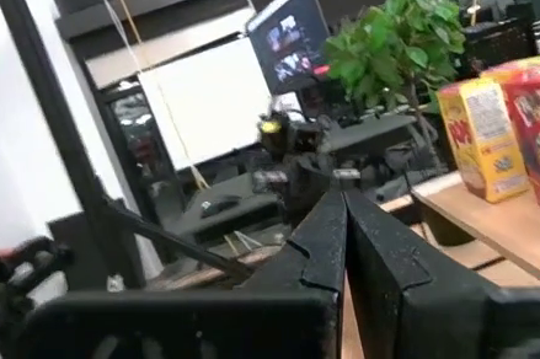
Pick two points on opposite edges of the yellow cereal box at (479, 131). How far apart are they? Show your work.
Real span ≈ 12.8 cm
Endpoints: (464, 81), (501, 199)
Span in pixels = √((501 − 464)² + (199 − 81)²) = 124 px
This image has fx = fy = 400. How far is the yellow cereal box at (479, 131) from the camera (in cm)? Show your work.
Depth = focal length × real span / span in pixels = 400 × 12.8 / 124 = 41.3 cm
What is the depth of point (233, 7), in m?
3.63
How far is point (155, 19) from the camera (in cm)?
361.5
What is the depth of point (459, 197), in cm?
46.3
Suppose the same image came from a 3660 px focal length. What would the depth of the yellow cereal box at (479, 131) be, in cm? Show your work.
Depth = focal length × real span / span in pixels = 3660 × 12.8 / 124 = 377.8 cm
